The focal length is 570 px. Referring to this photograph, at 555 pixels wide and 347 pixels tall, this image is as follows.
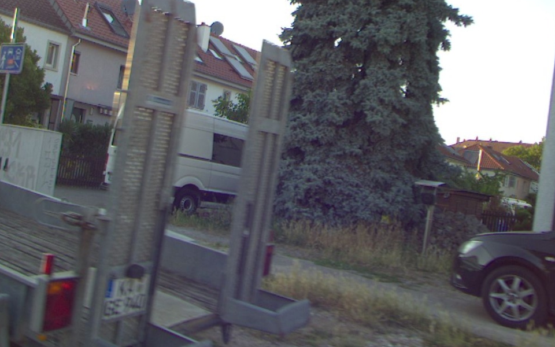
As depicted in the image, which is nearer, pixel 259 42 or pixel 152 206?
pixel 152 206

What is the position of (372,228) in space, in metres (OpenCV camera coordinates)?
(1.70, 0.95, 10.52)

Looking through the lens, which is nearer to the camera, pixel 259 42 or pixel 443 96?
pixel 259 42

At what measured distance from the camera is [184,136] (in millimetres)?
3020

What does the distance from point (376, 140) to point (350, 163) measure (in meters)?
0.66

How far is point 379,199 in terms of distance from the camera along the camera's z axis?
424 inches

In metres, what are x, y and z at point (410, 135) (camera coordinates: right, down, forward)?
(2.59, -0.73, 11.33)

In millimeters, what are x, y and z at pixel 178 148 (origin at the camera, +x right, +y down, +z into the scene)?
(-526, -130, 2998)

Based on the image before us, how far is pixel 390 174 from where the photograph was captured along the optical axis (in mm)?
11170

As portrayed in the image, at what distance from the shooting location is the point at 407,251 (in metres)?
10.1

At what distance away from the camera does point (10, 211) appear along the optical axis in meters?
5.40

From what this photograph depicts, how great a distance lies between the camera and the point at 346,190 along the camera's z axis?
35.4ft

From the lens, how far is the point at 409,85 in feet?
37.3

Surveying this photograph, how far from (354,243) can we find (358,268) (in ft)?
4.85

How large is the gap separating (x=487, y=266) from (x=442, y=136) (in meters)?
7.35

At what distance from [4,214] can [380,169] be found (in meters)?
7.40

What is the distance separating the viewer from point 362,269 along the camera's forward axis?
8.79 meters

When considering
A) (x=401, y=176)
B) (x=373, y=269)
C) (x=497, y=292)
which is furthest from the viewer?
(x=401, y=176)

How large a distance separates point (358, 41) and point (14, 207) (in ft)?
24.1

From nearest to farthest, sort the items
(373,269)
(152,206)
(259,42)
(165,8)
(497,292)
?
(165,8)
(152,206)
(259,42)
(497,292)
(373,269)

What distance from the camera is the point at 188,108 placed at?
3054mm

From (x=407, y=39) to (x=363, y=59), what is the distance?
0.90 metres
